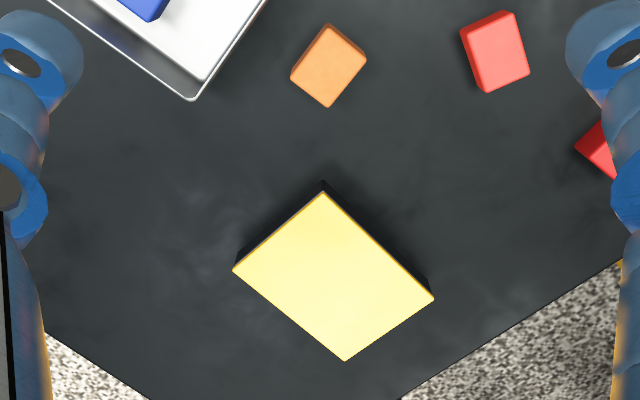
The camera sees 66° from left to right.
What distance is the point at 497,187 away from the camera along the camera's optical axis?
0.468m

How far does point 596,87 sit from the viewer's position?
8.6 centimetres

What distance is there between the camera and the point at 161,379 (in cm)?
58.2

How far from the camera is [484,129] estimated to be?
17.40 inches

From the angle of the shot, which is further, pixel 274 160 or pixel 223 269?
pixel 223 269

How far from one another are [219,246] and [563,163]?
33.7 cm

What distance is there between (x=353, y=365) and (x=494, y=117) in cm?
31.7

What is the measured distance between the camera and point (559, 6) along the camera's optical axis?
396 mm

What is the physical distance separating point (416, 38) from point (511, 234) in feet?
0.710

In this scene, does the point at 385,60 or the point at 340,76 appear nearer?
the point at 340,76

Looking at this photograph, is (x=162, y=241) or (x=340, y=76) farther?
(x=162, y=241)

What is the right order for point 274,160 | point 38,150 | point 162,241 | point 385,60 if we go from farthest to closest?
point 162,241 → point 274,160 → point 385,60 → point 38,150

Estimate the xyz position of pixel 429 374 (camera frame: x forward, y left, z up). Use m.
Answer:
(0.577, -0.127, -0.203)

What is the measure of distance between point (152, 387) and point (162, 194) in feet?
0.851

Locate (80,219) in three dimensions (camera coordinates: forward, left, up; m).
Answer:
(0.485, 0.234, -0.019)

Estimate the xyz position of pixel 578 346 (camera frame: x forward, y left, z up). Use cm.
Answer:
(164.7, -85.7, -48.6)

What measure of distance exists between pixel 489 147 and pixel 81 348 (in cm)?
48.7

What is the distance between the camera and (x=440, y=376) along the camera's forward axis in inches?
67.37

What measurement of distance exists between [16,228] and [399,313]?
1.509ft

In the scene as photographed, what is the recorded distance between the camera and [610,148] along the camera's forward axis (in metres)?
0.080

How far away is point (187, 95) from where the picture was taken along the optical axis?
0.383 metres

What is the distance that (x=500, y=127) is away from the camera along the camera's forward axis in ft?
1.447

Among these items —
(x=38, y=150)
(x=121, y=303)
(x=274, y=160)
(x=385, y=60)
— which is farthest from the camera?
(x=121, y=303)
